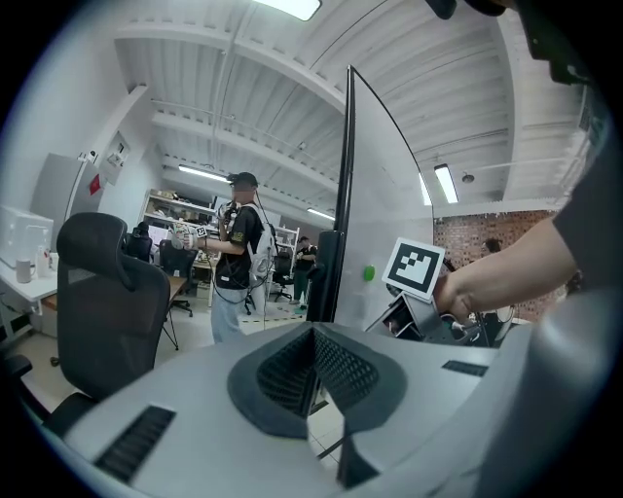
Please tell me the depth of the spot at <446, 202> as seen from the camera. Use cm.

About 303.8 centimetres

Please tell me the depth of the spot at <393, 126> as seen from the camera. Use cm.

About 45.7 centimetres

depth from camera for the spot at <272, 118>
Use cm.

About 175.2 centimetres

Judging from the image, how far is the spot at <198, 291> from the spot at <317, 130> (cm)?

About 375.9 centimetres

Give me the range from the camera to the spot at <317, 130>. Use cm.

About 196.3 centimetres

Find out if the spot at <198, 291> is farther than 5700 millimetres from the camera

No

